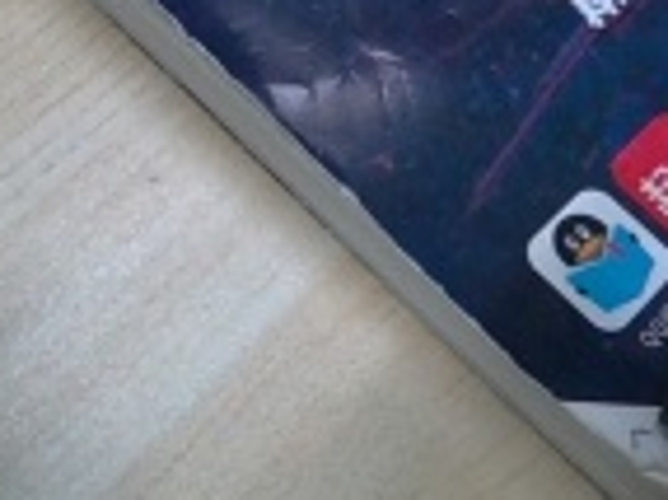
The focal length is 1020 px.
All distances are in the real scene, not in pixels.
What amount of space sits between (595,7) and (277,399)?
0.213ft

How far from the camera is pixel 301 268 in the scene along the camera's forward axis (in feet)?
0.384

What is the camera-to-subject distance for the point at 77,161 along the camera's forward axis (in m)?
0.117

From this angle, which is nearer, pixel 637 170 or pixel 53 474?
pixel 53 474

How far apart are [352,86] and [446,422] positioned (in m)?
0.040

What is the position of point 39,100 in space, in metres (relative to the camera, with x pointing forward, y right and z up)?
(0.120, -0.036, 0.018)

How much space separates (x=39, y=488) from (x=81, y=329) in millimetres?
17

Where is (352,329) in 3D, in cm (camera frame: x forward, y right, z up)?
(11.5, 0.2, -0.9)

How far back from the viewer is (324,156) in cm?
11.6

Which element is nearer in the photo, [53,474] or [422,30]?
[53,474]

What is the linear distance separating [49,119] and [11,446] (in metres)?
0.039

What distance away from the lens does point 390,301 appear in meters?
0.117

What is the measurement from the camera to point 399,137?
119mm

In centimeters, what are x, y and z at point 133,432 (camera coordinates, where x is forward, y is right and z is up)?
(10.6, -2.1, -1.9)

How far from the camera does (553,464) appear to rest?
0.371 feet

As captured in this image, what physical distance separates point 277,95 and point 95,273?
29mm

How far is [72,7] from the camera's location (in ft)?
0.414

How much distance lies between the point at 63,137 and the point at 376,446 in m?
0.051

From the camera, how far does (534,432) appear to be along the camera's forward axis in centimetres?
11.4

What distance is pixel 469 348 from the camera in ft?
0.375
